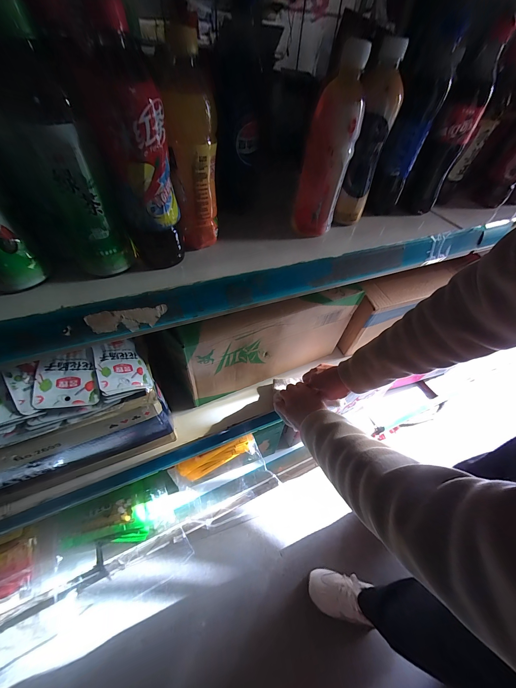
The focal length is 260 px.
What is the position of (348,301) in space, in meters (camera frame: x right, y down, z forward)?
(0.179, -0.085, 0.512)

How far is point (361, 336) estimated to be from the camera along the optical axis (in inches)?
25.23

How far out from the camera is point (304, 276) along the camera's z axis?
354mm

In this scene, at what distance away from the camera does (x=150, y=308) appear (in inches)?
11.33

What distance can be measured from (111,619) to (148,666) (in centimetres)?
15.2

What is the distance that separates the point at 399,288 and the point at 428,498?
52.1cm

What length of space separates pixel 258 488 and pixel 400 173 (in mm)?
854

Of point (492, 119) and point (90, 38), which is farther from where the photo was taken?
point (492, 119)

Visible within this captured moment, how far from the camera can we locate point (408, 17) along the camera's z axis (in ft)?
1.520

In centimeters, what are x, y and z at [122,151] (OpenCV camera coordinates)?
(-12.5, -17.8, 24.0)

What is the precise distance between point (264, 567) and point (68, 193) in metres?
1.056

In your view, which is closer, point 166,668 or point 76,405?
point 76,405

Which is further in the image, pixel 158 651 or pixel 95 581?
pixel 95 581

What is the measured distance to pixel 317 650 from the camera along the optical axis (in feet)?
2.385

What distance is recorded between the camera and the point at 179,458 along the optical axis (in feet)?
1.675

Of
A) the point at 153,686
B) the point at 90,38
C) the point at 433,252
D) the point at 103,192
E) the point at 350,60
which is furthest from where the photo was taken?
the point at 153,686

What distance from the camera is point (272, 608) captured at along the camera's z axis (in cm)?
77.2

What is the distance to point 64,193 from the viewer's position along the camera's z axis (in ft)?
0.820

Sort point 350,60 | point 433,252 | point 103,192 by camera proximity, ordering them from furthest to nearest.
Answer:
1. point 433,252
2. point 350,60
3. point 103,192

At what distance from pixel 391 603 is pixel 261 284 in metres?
0.812

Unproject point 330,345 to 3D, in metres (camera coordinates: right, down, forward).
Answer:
(0.183, 0.005, 0.655)

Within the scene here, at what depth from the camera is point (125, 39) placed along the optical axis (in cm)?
20.8

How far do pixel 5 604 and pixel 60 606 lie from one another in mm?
195
